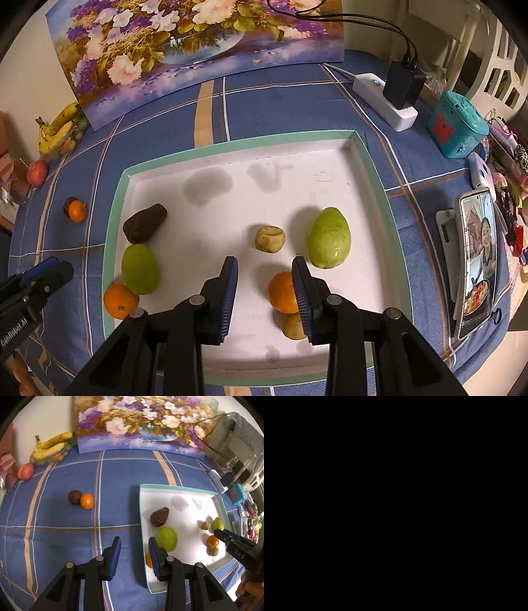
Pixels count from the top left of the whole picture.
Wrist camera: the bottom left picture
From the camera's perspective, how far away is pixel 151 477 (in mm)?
274

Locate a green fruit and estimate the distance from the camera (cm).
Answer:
[167, 541], 17.2 cm

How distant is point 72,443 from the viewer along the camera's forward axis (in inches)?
12.06

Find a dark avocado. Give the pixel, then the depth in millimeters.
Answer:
[159, 518], 197 millimeters

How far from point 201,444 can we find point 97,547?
1.904ft

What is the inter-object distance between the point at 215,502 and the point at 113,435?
1.428 ft

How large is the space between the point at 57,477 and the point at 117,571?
1.053ft

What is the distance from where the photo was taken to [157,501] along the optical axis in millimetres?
246

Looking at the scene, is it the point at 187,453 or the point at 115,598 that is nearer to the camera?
the point at 115,598

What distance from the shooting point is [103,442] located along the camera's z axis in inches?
11.74

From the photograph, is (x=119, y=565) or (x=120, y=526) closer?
(x=119, y=565)

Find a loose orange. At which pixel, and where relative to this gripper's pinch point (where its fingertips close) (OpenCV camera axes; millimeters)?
(86,501), offset (-98, -57, 67)

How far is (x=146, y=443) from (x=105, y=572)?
16.23 inches

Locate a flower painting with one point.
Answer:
(141, 424)

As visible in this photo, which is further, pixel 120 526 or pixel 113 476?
pixel 113 476

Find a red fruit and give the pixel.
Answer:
(26, 472)

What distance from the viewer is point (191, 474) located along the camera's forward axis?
0.315 metres

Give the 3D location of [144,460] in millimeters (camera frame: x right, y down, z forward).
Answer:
(37, -173, 309)

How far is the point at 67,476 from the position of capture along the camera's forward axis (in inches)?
9.89

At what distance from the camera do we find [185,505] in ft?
0.828

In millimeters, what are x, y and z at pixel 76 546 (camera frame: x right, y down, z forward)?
(-120, 73, 180)

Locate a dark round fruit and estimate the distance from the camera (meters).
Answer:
[75,496], 0.201 meters

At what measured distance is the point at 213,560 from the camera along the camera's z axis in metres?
0.192
